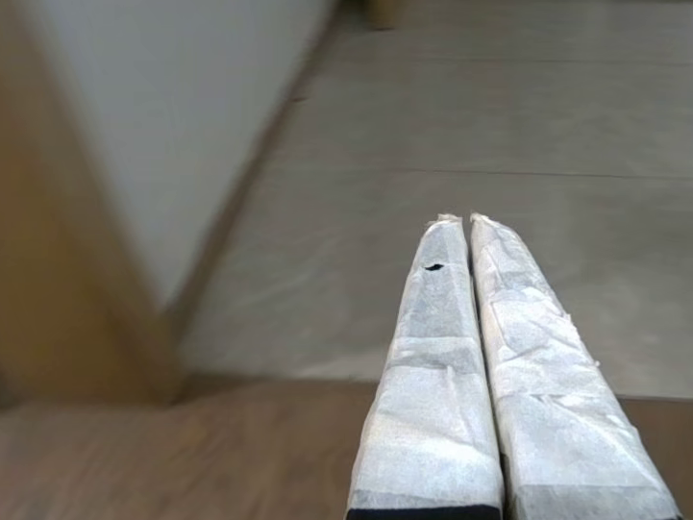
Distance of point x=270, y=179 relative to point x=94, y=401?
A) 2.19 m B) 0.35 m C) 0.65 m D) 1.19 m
C) 0.65 m
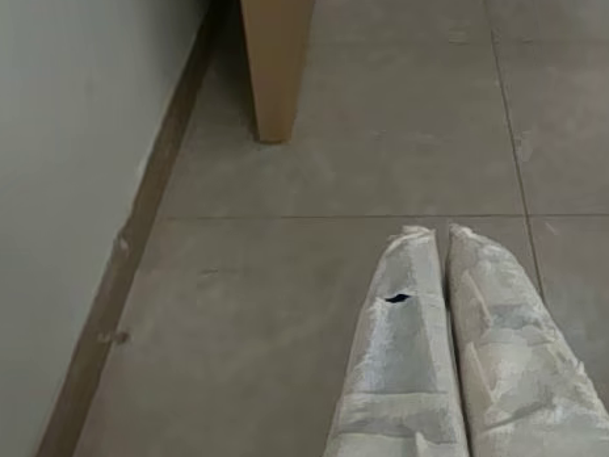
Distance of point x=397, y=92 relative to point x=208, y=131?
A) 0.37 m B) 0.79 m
A) 0.37 m
